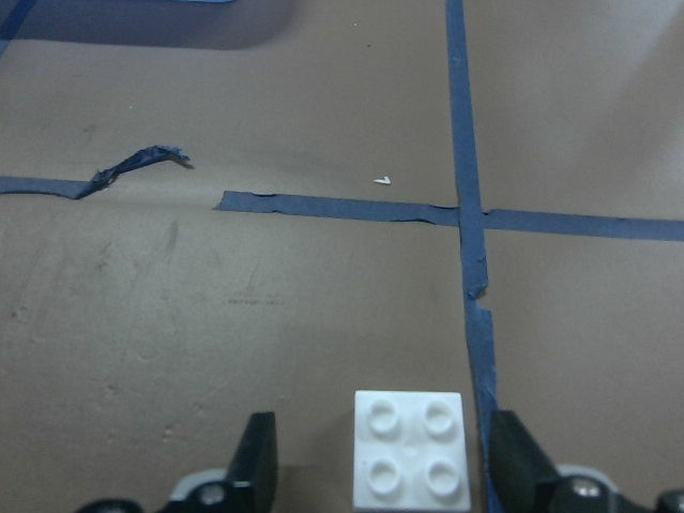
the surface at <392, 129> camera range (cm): 23.2
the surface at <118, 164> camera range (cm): 21.9
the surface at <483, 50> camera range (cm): 26.1
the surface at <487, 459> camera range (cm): 15.5
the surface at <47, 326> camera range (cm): 18.1
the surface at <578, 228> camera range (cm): 20.5
